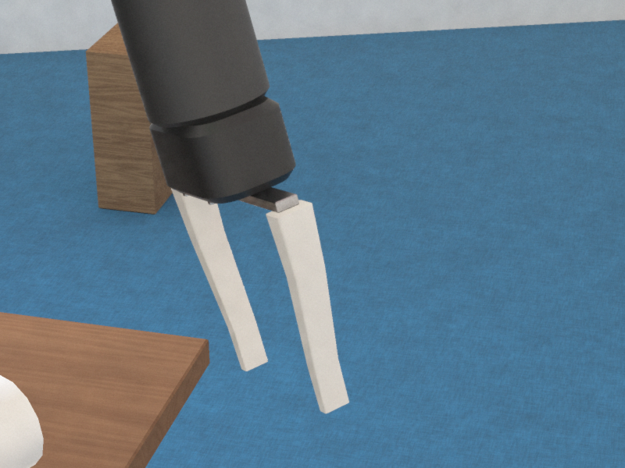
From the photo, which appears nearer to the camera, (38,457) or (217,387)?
(38,457)

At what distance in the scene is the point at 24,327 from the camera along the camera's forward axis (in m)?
1.537

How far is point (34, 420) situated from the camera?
1196 millimetres

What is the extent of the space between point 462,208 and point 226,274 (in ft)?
8.026

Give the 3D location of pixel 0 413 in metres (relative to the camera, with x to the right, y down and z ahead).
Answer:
(-0.235, 0.135, 1.181)

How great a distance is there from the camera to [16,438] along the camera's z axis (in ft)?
3.887

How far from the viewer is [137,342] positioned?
1.510m

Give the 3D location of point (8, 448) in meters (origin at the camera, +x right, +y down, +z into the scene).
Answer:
(-0.228, 0.161, 1.181)

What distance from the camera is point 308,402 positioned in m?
2.688

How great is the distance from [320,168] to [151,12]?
273.4 cm

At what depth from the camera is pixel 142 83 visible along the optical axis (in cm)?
83.0

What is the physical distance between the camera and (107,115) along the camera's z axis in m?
3.256

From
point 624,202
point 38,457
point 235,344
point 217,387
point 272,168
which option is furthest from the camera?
point 624,202

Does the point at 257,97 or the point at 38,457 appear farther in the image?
the point at 38,457

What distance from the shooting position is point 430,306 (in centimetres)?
297.9

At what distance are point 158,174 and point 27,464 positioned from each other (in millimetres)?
2144

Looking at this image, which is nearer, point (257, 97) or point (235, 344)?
point (257, 97)

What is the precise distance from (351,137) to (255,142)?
287.5cm

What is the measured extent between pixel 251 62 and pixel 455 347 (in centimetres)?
205.8

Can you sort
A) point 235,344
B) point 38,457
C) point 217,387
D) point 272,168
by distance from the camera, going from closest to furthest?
point 272,168, point 235,344, point 38,457, point 217,387

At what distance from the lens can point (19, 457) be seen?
1.191 m

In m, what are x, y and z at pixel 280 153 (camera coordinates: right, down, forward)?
(-0.017, -0.043, 0.832)

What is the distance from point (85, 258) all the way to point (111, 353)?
1.695 meters
